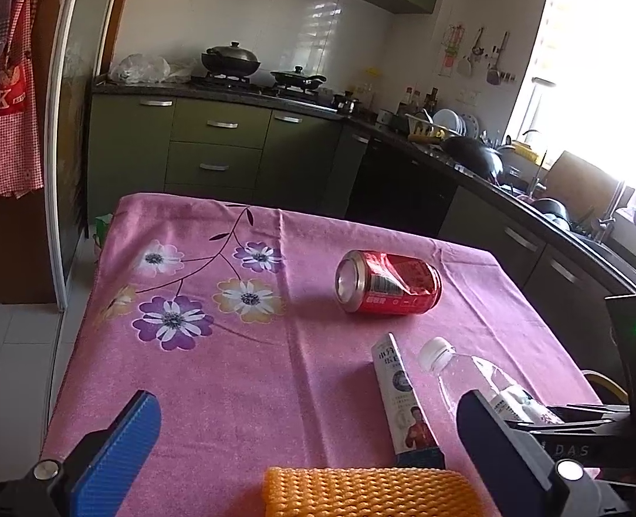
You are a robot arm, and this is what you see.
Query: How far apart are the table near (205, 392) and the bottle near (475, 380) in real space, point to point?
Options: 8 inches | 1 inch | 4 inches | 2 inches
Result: 8 inches
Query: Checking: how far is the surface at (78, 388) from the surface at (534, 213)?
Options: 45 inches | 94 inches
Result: 45 inches
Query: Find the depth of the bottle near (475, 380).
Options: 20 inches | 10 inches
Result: 10 inches
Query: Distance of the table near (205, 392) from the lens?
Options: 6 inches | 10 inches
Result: 10 inches
